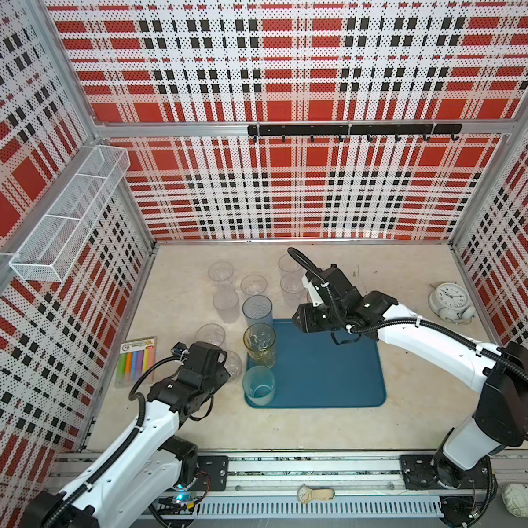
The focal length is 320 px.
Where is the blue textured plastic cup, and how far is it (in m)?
(257, 308), 0.942 m
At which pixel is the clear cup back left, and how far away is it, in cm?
(252, 284), 108.1 cm
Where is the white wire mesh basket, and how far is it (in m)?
(53, 246), 0.707 m
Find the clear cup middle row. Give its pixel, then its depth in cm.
(253, 284), 108.2 cm
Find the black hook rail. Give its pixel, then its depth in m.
(341, 130), 0.896 m
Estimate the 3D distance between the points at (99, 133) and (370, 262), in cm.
93.7
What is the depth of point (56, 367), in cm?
78.0
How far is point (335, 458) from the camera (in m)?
0.78
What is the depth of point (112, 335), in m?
1.03
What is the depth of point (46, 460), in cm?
74.3
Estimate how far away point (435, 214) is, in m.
1.19
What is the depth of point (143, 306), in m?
1.07
